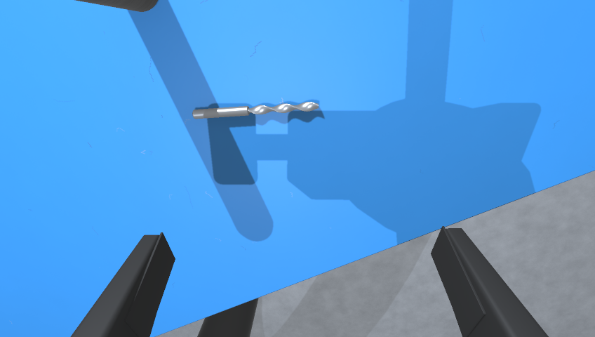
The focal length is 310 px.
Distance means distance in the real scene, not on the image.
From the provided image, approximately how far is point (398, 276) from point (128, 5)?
1241 mm

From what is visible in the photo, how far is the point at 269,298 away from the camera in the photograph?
49.68 inches

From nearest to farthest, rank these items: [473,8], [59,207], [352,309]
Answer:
[473,8]
[59,207]
[352,309]

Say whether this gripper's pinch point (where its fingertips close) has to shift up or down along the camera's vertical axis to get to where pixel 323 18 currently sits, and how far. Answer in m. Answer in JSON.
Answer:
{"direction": "up", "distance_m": 0.112}

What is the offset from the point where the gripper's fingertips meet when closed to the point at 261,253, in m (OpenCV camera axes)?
(-0.029, 0.036, 0.115)

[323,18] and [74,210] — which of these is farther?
[74,210]

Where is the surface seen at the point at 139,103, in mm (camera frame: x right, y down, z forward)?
(-100, -41, 195)

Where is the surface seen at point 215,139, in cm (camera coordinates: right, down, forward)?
(-5.4, -1.9, 20.1)

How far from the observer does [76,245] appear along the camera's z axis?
0.791 ft

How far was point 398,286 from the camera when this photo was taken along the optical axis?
3.940 ft

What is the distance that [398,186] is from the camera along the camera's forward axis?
0.206m

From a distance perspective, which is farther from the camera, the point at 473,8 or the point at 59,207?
the point at 59,207

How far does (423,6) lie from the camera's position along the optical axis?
0.165 m

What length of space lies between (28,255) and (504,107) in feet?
1.195

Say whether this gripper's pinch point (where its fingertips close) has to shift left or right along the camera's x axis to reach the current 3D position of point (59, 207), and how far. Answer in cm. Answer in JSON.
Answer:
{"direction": "left", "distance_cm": 18.0}

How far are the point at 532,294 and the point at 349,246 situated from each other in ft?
4.442

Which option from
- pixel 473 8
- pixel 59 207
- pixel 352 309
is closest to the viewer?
pixel 473 8

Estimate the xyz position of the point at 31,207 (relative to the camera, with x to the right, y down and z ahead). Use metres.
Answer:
(-0.200, 0.029, 0.230)

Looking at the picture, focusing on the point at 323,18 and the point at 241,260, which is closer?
the point at 323,18

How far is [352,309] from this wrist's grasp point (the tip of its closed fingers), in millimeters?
1285

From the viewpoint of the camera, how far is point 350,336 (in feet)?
4.323

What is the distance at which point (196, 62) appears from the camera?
183 mm

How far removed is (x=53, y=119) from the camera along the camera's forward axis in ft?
0.663

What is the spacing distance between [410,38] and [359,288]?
3.912 ft

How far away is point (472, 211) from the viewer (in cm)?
21.0

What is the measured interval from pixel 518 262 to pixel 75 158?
4.518 ft

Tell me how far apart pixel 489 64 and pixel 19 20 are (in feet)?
0.899
